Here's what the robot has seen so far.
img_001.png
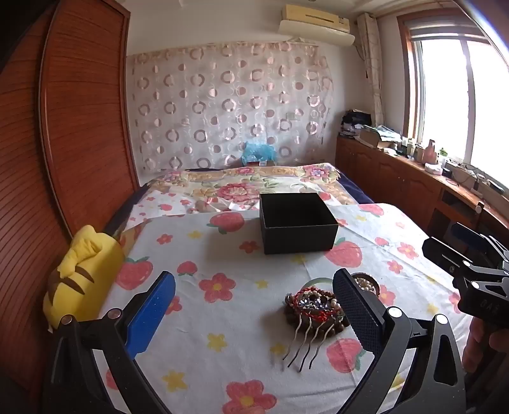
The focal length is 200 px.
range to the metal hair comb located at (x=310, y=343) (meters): 0.190
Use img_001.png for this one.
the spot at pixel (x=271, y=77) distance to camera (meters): 1.707
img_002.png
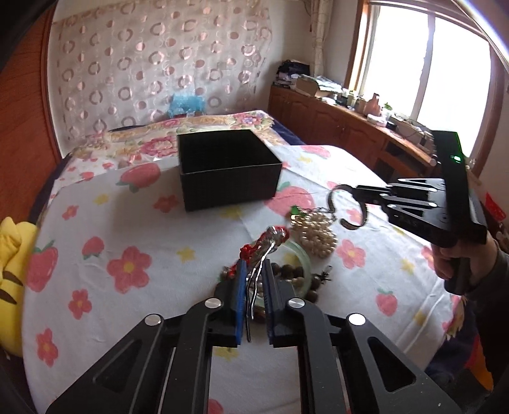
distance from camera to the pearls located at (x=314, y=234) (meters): 0.218
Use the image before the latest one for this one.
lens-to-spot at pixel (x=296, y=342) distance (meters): 0.197
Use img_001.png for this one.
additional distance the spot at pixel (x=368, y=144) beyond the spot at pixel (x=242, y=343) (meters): 1.402
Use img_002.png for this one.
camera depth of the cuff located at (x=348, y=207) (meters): 0.289
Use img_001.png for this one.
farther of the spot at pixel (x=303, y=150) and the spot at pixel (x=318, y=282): spot at pixel (x=303, y=150)
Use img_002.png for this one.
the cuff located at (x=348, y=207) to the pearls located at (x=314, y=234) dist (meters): 0.114
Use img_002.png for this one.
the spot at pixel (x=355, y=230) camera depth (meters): 0.252
